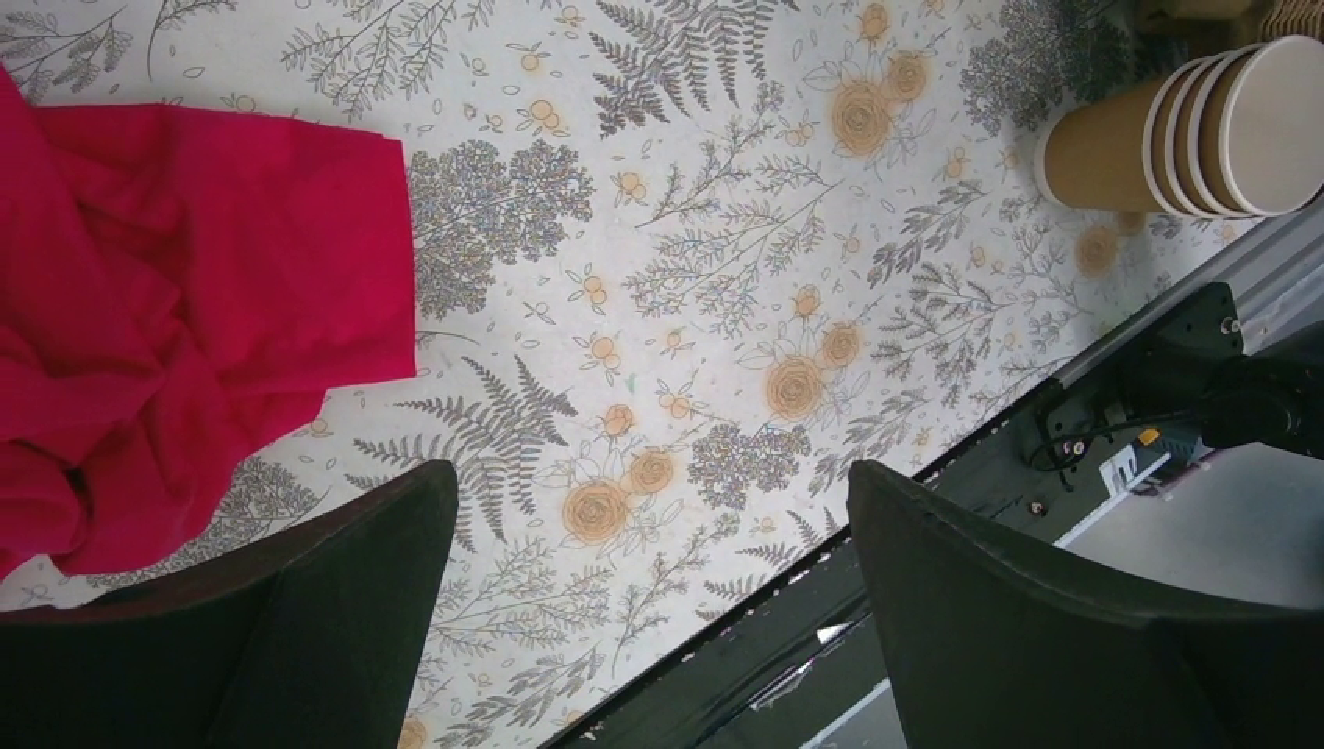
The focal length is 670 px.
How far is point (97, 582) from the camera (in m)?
0.330
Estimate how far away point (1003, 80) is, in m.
0.439
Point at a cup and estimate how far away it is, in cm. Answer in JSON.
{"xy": [1267, 149], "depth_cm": 34.3}
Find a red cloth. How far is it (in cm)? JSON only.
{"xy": [208, 237], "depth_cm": 30.0}
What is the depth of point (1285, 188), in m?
0.352
